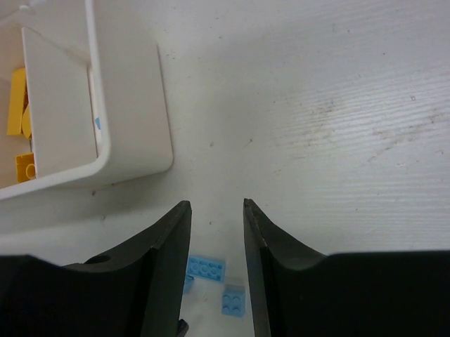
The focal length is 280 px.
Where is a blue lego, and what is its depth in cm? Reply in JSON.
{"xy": [207, 268], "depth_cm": 21.8}
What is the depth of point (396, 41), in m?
0.19
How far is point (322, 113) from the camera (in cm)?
20.1
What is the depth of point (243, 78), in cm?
22.2
